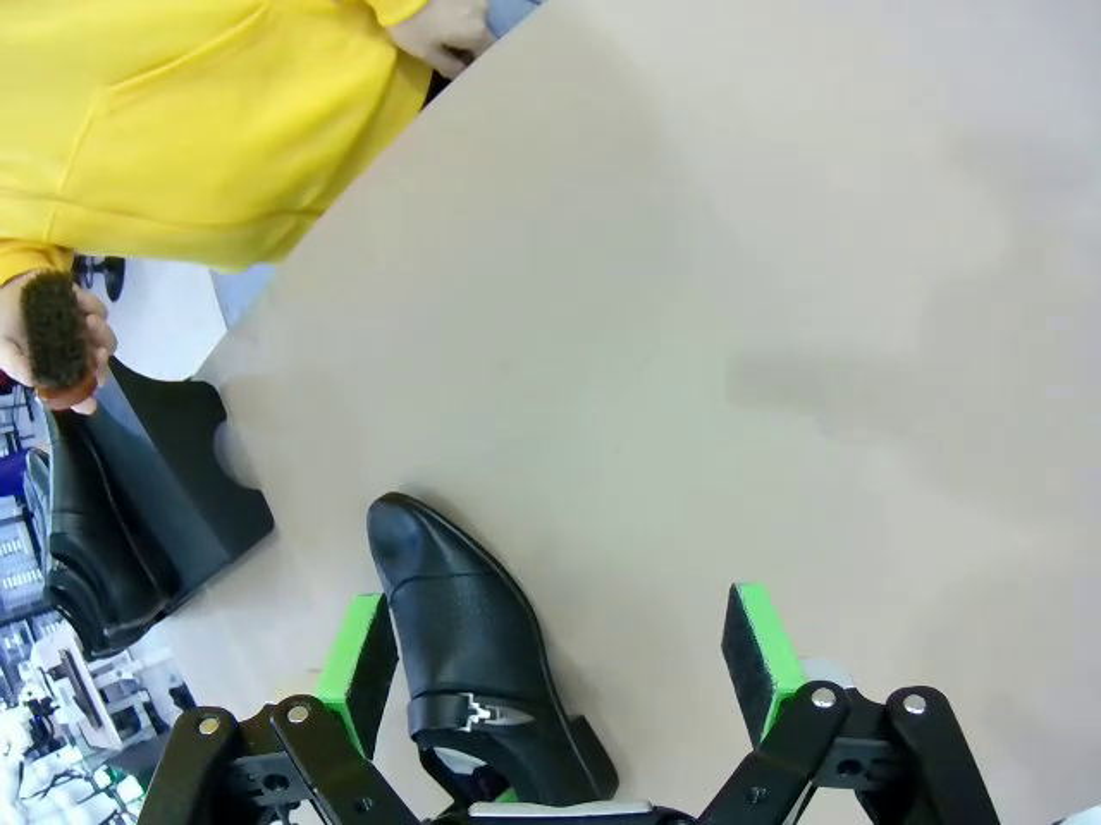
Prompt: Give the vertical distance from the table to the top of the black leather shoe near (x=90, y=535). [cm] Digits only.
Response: 17.1

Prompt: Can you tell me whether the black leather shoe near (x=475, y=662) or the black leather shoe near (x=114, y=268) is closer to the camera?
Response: black leather shoe near (x=475, y=662)

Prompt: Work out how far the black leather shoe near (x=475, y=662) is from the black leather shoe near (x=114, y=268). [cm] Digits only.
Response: 327.0

